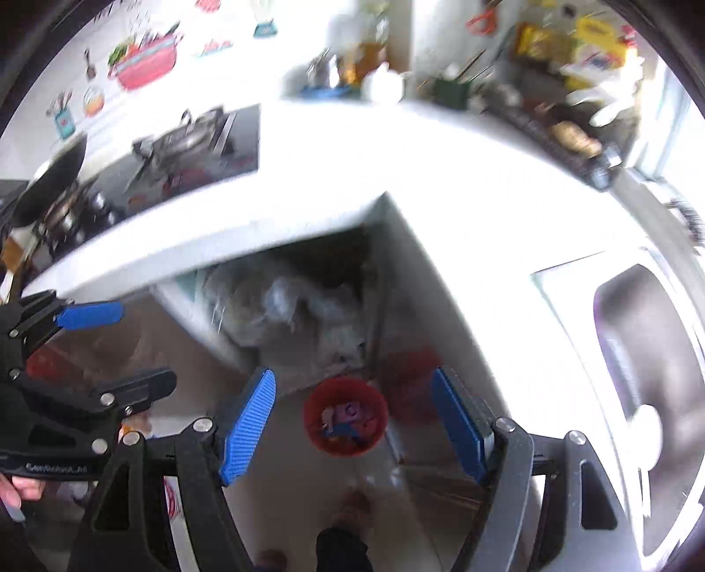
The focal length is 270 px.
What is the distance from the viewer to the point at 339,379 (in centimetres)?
73.3

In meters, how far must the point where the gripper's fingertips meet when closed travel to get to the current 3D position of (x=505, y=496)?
0.09

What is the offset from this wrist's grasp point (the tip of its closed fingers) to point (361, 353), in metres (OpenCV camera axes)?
(0.017, 0.125, 0.660)

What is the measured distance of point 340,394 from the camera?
83.4 centimetres

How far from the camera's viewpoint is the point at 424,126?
39.4 centimetres

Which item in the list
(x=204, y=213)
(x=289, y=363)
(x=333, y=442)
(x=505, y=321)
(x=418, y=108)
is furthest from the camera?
(x=289, y=363)

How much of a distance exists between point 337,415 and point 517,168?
0.82m

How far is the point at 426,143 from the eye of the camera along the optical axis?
351 mm

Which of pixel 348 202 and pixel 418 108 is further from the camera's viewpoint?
pixel 418 108

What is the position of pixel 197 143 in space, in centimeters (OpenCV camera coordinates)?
(-27.9, -27.6, 35.2)

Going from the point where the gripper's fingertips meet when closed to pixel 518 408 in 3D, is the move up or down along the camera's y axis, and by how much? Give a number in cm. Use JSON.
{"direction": "down", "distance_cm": 4.1}

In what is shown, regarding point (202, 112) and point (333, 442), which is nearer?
point (202, 112)

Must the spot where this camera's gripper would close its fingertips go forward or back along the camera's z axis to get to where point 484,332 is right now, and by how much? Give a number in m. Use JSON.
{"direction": "forward", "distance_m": 0.056}

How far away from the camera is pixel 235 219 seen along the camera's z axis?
0.25 m

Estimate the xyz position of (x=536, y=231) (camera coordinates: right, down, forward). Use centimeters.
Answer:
(21.2, -7.9, 25.1)

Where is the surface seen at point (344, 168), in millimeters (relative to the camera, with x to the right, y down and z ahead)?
(-13, -162, 302)

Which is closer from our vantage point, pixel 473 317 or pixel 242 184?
pixel 473 317

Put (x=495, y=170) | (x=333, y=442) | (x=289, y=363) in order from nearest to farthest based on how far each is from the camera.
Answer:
(x=495, y=170) → (x=333, y=442) → (x=289, y=363)

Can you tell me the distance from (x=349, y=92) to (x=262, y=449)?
3.679 ft

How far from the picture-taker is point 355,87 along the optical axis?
0.50m

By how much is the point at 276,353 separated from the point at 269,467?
1.366 feet

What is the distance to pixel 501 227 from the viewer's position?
0.820 ft

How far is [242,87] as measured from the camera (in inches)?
19.02

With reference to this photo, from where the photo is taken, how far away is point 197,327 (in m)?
0.44

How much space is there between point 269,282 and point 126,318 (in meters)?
0.29

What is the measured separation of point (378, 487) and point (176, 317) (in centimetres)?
79.6

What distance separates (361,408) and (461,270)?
71.0 centimetres
